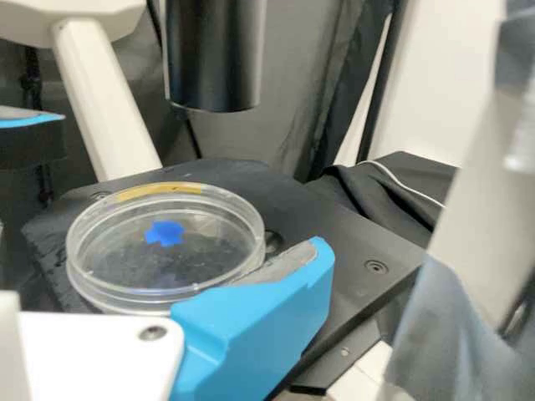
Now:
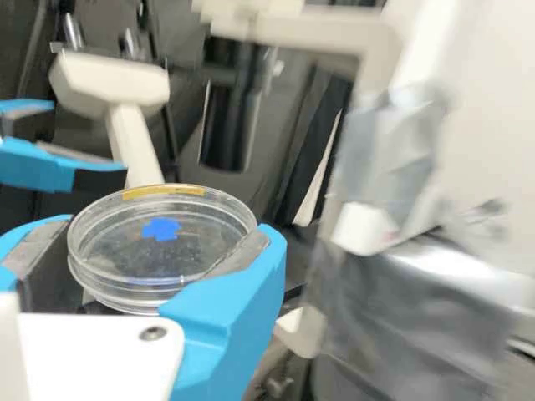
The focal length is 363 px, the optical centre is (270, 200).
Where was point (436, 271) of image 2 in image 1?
out of view
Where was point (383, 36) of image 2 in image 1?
out of view
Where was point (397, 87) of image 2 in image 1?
out of view
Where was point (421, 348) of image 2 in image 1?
out of view
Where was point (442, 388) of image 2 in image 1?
out of view
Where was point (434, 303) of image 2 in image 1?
out of view
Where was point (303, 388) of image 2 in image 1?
out of view
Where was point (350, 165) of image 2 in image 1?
out of view
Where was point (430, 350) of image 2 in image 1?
out of view
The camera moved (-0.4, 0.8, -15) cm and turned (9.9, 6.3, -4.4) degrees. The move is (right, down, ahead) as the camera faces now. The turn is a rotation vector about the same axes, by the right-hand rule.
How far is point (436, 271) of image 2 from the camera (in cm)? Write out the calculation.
In image 1: out of view, so can't triangulate
Depth ≈ 18.5 cm
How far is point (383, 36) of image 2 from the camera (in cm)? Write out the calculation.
In image 1: out of view, so can't triangulate
Depth ≈ 20.1 cm
